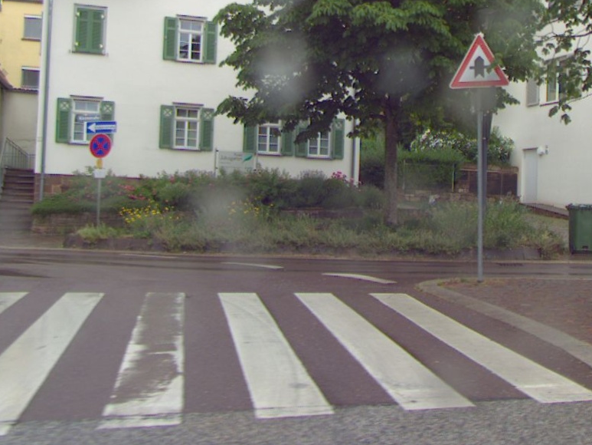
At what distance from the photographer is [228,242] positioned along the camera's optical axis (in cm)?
1691

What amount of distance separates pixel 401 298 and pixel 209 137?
1548cm

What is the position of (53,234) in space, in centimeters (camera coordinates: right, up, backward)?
(-660, -30, -2057)

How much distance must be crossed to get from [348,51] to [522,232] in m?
5.34

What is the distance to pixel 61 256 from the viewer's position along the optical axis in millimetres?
20669

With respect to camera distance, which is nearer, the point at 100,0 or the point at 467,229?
the point at 467,229

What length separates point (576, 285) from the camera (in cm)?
998

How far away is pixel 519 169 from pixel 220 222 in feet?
55.8

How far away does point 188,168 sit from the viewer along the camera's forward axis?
72.1 ft

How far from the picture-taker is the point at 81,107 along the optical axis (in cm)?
2285

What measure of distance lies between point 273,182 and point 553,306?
13.7 meters

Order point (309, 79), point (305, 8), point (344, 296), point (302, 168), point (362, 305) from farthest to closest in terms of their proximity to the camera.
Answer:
point (302, 168) → point (309, 79) → point (305, 8) → point (344, 296) → point (362, 305)

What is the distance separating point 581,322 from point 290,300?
327cm

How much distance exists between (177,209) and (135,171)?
300 cm

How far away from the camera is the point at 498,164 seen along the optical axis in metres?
30.3

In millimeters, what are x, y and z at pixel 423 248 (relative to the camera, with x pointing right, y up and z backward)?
(2708, -538, -16078)

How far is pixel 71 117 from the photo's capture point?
22.9m

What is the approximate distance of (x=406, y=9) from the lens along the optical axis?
14.5 meters

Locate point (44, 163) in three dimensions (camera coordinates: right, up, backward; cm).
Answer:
(-750, 169, -2253)

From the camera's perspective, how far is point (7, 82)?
1268 inches

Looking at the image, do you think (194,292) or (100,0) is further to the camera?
(100,0)

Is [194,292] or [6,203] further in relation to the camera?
[6,203]

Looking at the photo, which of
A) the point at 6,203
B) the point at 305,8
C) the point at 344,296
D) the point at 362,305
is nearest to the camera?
the point at 362,305
